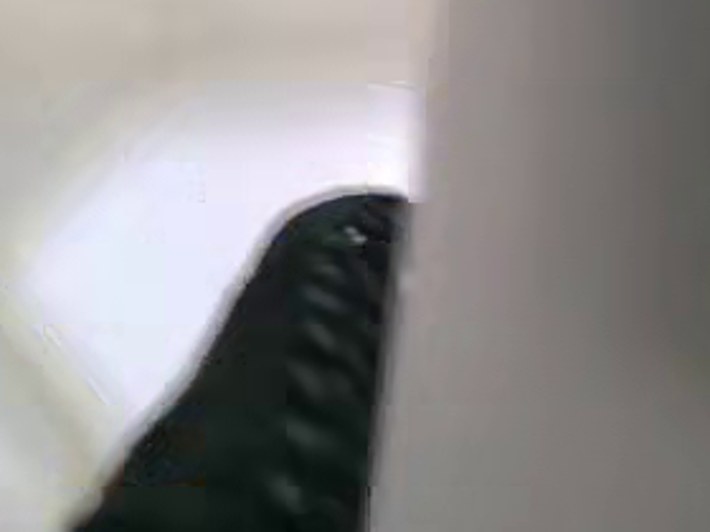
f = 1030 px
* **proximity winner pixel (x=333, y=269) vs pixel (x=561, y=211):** pixel (x=561, y=211)
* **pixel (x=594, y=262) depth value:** 0.06 m
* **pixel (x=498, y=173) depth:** 0.06 m
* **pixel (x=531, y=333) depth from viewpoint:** 0.06 m
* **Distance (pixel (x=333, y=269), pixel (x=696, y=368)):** 0.03 m
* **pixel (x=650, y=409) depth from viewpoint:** 0.06 m
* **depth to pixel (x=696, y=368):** 0.06 m
